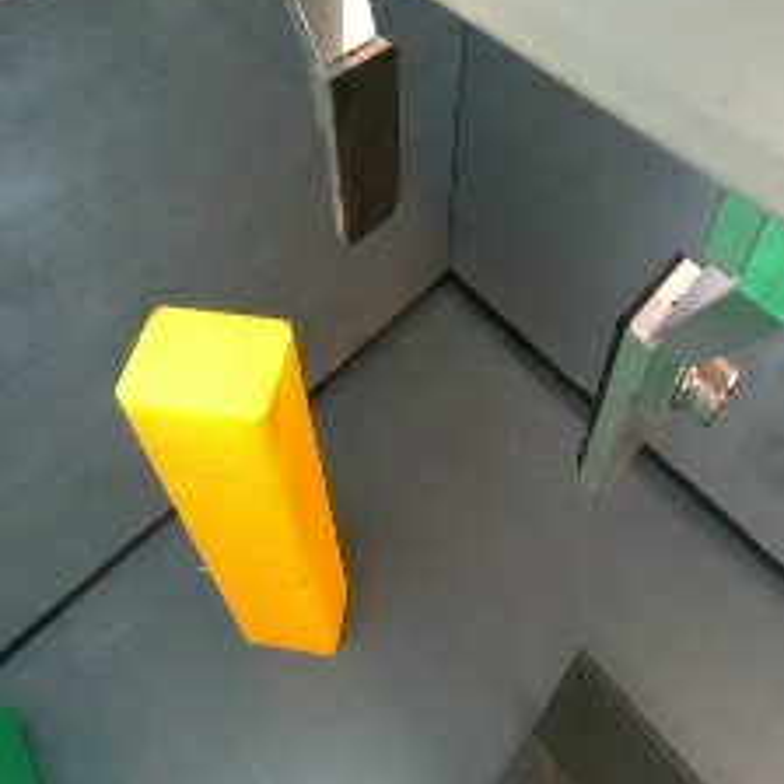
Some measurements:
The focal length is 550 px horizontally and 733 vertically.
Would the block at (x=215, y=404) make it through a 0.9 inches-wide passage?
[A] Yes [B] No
B
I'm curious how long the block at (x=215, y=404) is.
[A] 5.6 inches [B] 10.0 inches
A
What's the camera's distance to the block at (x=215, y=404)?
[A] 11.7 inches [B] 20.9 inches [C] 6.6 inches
C
